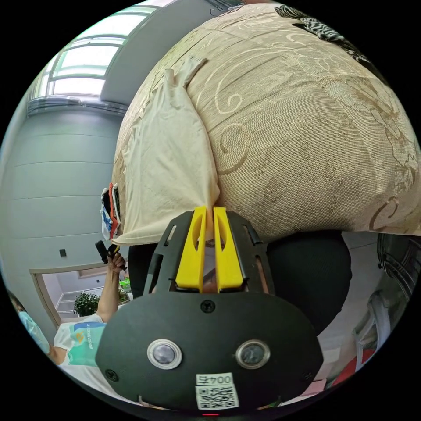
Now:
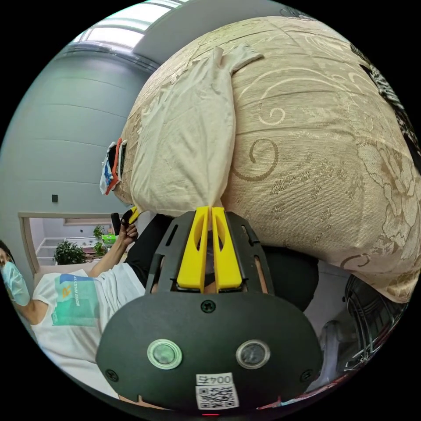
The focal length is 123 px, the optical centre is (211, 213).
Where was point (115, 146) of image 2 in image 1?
[108, 191]
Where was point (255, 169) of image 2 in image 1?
[230, 159]
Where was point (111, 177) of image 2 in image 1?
[110, 221]
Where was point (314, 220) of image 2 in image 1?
[319, 183]
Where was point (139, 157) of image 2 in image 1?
[129, 195]
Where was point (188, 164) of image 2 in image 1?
[168, 183]
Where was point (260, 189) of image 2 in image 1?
[243, 176]
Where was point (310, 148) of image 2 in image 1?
[278, 111]
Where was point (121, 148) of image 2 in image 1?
[114, 192]
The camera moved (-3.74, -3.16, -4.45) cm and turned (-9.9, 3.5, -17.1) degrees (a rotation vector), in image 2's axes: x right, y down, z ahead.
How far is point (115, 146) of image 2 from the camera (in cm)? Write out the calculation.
In image 1: (108, 191)
Lens distortion: too large to triangulate
Depth by eye ≈ 97.8 cm
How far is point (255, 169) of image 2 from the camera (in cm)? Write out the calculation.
In image 1: (230, 159)
Lens distortion: small
Corrected for the turn = (230, 159) rotated by (9.9, -3.5, 17.1) degrees = (243, 140)
Shift in y = 140 - 169 = -29 px
Pixels from centre = 140 - 213 = -73 px
Depth = (focal length × move down - pixels from centre × move ahead) / shift = (123 × (-3.16) - (-73) × (-4.45)) / (-29) = (-388.68 - 324.85) / (-29) = -713.53 / (-29) = 24.6 cm
